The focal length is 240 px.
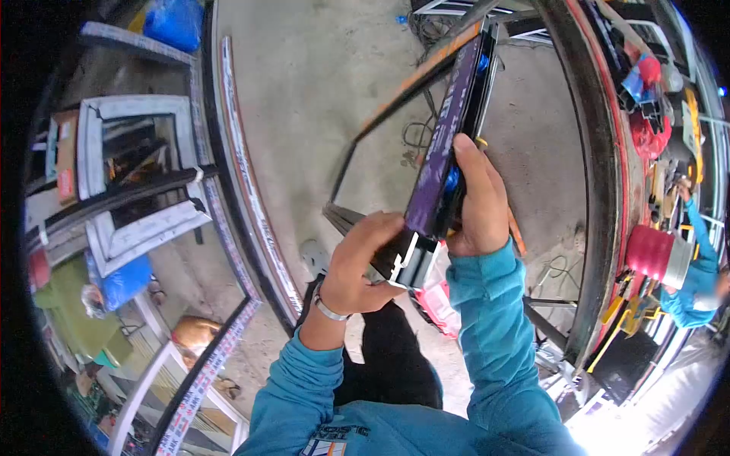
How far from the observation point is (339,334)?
28.1cm

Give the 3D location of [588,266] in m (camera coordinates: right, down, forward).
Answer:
(0.499, 0.106, 0.413)

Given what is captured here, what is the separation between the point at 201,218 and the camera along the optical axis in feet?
2.291

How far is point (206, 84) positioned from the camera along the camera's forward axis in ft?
2.190

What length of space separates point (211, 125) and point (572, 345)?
1584mm

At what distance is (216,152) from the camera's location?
0.765 m

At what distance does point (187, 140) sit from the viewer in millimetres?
619

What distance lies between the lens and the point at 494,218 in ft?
0.624

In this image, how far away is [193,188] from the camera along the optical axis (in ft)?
2.196

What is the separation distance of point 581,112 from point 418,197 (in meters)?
0.454

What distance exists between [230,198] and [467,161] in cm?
95.3

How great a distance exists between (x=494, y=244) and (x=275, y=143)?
90.0 centimetres

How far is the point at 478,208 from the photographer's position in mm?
188

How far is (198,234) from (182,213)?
21.7 centimetres

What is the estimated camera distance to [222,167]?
30.88 inches

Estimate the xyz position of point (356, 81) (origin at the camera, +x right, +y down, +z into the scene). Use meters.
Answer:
(-0.123, -0.590, 0.833)

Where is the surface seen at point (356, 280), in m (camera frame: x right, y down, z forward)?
(-0.031, 0.058, 0.234)
